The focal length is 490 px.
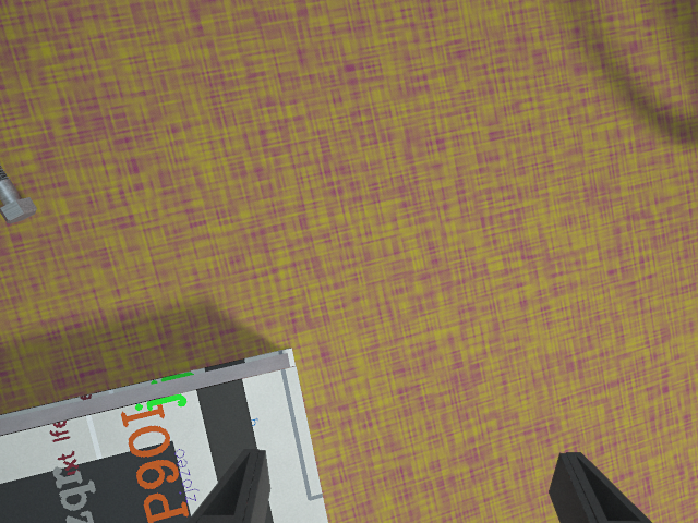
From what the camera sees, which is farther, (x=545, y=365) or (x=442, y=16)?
(x=545, y=365)

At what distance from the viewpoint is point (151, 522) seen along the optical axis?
0.538 ft

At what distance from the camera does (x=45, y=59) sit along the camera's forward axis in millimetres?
168

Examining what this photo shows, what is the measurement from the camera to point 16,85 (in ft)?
0.548

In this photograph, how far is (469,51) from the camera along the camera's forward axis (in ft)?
0.637

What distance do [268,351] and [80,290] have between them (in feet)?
0.236

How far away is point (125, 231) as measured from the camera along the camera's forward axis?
0.177 meters

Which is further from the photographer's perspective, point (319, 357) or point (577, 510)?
point (319, 357)

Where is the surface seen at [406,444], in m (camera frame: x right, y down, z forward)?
(0.024, 0.077, 0.204)

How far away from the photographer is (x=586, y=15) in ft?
0.661

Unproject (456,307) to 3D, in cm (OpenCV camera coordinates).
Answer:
(4.5, 1.9, 20.3)

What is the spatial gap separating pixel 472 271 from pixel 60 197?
159mm

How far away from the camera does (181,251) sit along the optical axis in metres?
0.182

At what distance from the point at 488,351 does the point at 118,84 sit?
0.177m

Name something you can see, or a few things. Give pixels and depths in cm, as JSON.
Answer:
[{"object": "bolt", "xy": [13, 202], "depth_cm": 16.2}]

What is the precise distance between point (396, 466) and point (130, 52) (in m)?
0.190

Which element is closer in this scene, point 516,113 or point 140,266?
point 140,266

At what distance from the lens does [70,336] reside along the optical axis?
0.177 meters
